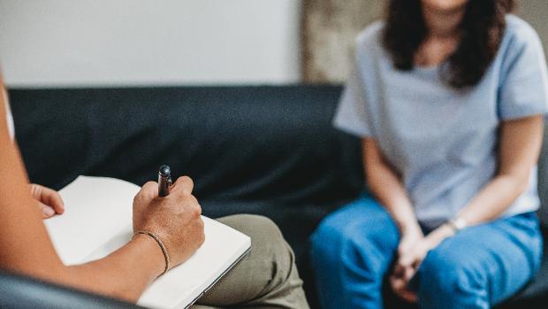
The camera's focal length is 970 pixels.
Tell me how far into the scene the beaded bracelet sits, measured from the camera.

119.0 centimeters

